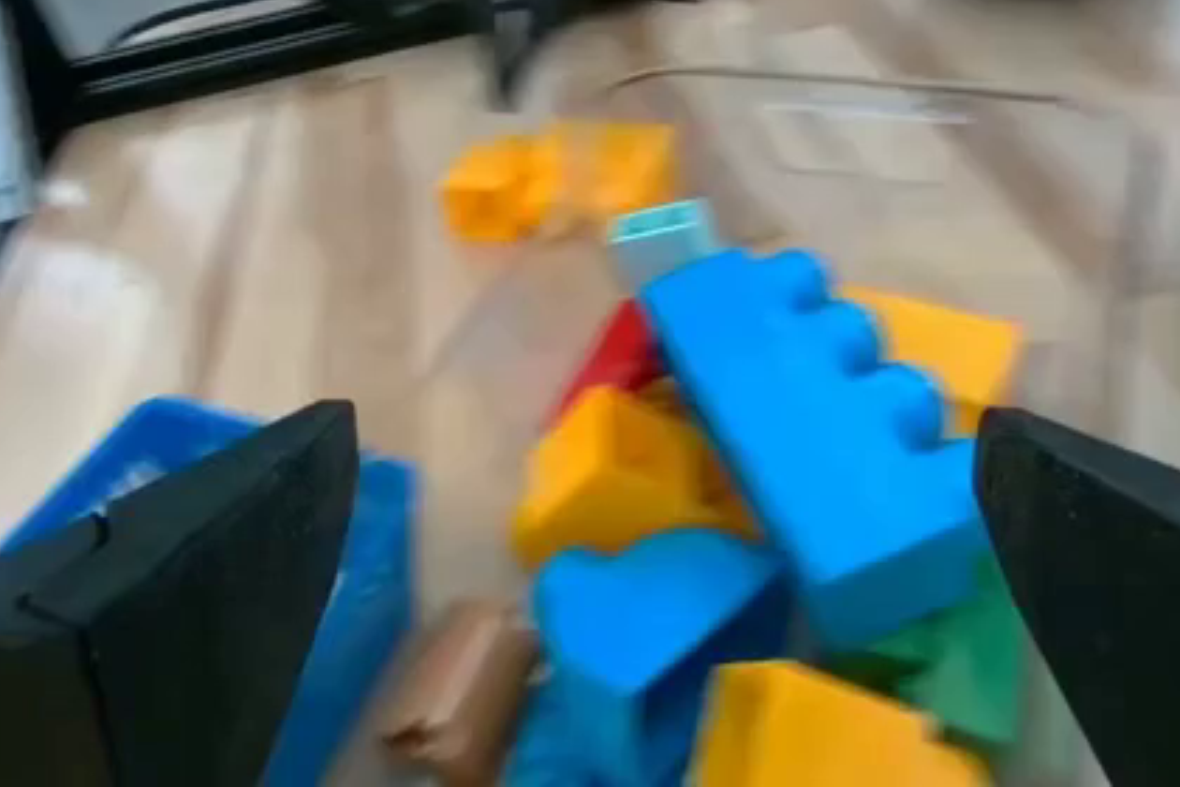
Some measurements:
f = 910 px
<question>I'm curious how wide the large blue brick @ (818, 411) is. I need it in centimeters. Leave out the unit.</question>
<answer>5.8</answer>
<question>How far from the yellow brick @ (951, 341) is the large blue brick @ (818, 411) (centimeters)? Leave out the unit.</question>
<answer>7.8</answer>
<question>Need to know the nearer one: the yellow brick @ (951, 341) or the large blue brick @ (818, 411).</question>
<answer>large blue brick</answer>
